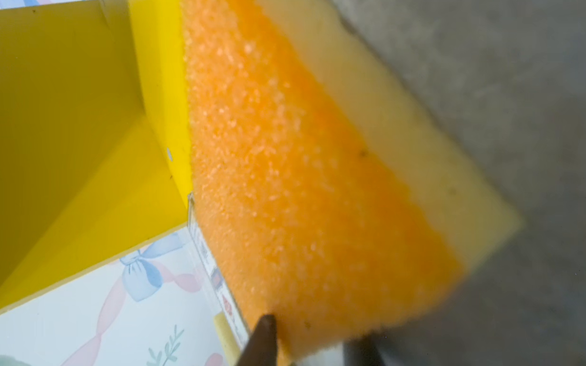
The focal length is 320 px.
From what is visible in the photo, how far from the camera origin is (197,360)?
1.735 ft

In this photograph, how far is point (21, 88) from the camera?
0.751ft

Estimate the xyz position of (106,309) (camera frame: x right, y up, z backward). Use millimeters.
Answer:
(-274, -172, -511)

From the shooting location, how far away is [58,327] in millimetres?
486

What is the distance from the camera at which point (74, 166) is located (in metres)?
0.223

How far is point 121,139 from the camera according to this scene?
23.8cm

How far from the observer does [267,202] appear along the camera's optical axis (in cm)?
7.8

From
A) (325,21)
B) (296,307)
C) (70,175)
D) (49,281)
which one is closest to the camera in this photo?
(325,21)

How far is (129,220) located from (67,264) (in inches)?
1.53

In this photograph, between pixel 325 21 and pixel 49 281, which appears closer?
pixel 325 21

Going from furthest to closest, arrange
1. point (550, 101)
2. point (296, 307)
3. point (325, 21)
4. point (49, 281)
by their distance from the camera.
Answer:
point (49, 281) > point (296, 307) > point (325, 21) > point (550, 101)

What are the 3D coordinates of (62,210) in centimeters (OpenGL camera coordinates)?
(-14.5, -1.5, -21.3)

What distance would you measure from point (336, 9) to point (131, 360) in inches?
22.49

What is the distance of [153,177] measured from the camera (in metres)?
0.235

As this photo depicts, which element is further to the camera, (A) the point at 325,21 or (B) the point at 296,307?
(B) the point at 296,307

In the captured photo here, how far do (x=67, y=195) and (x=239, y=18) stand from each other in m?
0.210

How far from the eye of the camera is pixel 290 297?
88 mm

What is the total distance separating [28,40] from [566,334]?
12.98 inches

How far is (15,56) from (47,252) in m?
0.139

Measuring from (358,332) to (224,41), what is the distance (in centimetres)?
6.4

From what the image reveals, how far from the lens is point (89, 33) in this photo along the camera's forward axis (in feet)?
0.842

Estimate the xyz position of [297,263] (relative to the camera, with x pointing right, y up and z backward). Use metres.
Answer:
(0.001, -0.017, -0.077)

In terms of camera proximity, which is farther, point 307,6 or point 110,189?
point 110,189
